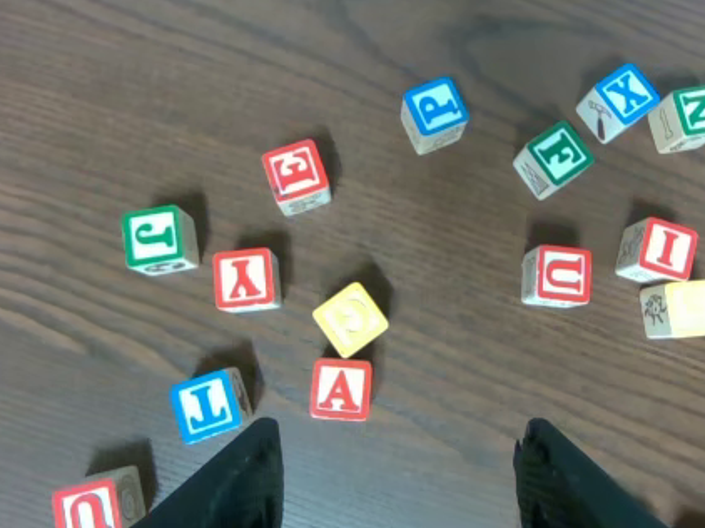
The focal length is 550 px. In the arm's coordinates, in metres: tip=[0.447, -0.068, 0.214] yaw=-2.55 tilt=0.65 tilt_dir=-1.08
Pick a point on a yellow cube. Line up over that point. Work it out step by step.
Yellow cube: pixel (349, 318)
Spot straight below the gripper: (363, 392)
Offset right in the image ≈ -0.008 m
Offset up in the image ≈ 0.038 m
Image right, in the arm's axes = (cos(yaw), sin(yaw)) = (cos(-2.55), sin(-2.55)) = (-0.830, -0.558)
Image up, in the arm's axes = (-sin(yaw), cos(yaw)) = (0.558, -0.830)
Move = offset right * image right + offset up * image up = -0.008 * (-0.830, -0.558) + 0.038 * (0.558, -0.830) = (0.028, -0.027) m
New position = tip + move = (0.447, -0.068) + (0.028, -0.027) = (0.475, -0.095) m
Distance to move = sqrt(0.028^2 + (-0.027)^2) = 0.039 m
Lined up already (within 0.02 m)? 0.039 >= 0.02, so no
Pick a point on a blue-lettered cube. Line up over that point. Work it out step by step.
Blue-lettered cube: pixel (620, 99)
Spot straight below the gripper: (363, 392)
Offset right in the image ≈ 0.146 m
Offset up in the image ≈ 0.168 m
Image right, in the arm's axes = (cos(yaw), sin(yaw)) = (cos(-2.55), sin(-2.55)) = (-0.830, -0.558)
Image up, in the arm's axes = (-sin(yaw), cos(yaw)) = (0.558, -0.830)
Move = offset right * image right + offset up * image up = 0.146 * (-0.830, -0.558) + 0.168 * (0.558, -0.830) = (-0.027, -0.221) m
New position = tip + move = (0.447, -0.068) + (-0.027, -0.221) = (0.420, -0.289) m
Distance to move = sqrt((-0.027)^2 + (-0.221)^2) = 0.223 m
Lined up already (within 0.02 m)? 0.223 >= 0.02, so no
